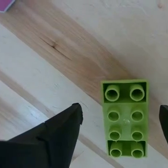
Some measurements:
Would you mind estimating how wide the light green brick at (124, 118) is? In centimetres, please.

approx. 3.2 centimetres

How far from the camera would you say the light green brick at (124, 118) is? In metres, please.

approx. 0.108 metres

